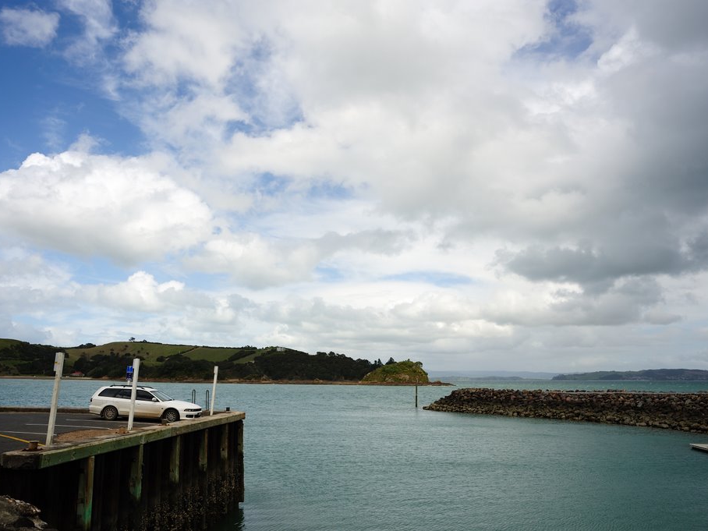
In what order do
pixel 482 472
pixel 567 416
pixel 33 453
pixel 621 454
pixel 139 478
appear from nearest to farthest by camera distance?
pixel 33 453
pixel 139 478
pixel 482 472
pixel 621 454
pixel 567 416

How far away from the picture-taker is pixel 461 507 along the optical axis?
2493cm

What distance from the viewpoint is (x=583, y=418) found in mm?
65976

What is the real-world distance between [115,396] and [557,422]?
54.2 metres

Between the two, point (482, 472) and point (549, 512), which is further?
point (482, 472)

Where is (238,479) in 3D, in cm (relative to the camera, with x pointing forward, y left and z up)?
(2420, 488, -907)

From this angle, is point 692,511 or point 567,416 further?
point 567,416

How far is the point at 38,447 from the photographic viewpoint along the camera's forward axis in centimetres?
1279

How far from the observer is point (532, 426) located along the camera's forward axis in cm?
6108

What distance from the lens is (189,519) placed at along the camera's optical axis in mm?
18856

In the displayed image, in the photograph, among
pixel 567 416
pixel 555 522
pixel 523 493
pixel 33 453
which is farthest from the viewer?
pixel 567 416

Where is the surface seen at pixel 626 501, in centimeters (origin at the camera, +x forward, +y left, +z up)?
(2635, -1264, -1097)

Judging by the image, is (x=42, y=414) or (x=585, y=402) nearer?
(x=42, y=414)

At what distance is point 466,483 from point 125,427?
18577 mm

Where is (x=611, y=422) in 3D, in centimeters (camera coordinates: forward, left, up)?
(6265, -2843, -1730)

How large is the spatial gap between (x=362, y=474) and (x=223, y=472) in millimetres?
12344

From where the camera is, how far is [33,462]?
11.8 metres

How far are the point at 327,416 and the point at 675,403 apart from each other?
40.4 meters

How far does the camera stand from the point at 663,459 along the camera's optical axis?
3760 cm

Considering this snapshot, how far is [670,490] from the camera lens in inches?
1133

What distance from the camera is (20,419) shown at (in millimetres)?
24593

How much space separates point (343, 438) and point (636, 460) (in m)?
23.3

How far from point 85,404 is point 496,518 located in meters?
68.1
